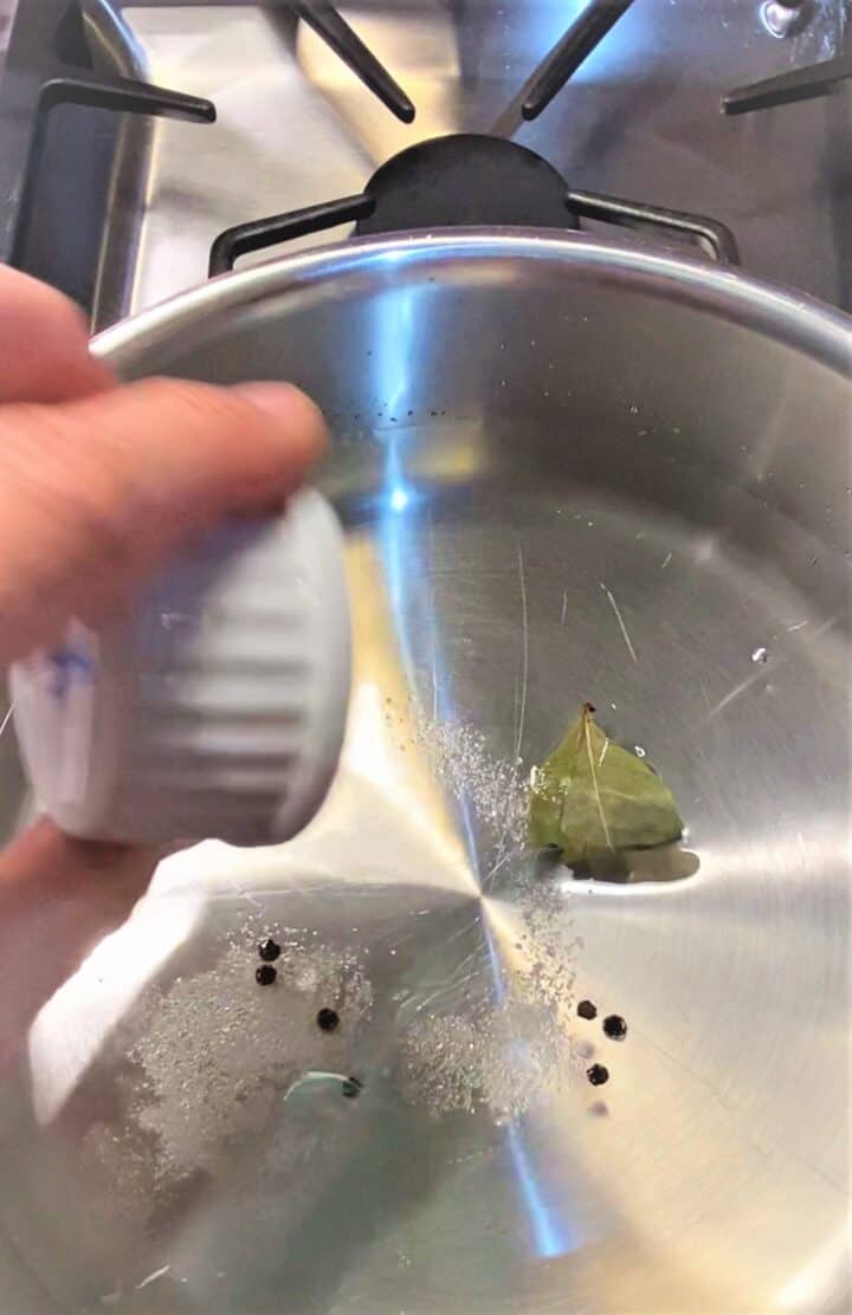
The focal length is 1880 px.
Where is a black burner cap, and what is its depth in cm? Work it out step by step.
Location: (465, 188)
Edges: (368, 188), (562, 186)
Span in pixels = √((562 - 368)² + (188 - 186)²) = 194 px
Real span ≈ 6.8 cm
Depth = focal length × real span / span in pixels = 1880 × 6.8 / 194 = 65.9 cm
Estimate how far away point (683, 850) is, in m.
0.639
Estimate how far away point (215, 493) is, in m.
0.501
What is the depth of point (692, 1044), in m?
0.613
